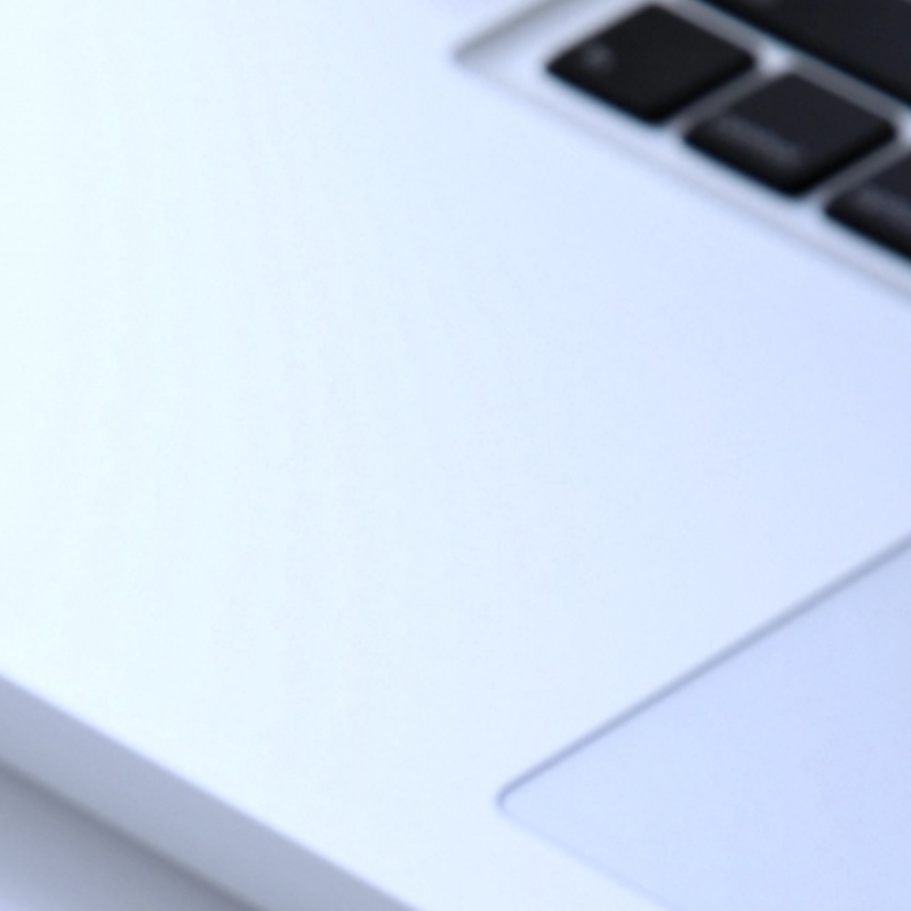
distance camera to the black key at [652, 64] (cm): 49.1
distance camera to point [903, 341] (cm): 46.7
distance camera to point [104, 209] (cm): 47.2
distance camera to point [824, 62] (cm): 49.5
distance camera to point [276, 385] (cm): 45.2
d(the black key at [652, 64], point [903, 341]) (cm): 4.5
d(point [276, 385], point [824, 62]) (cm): 8.1
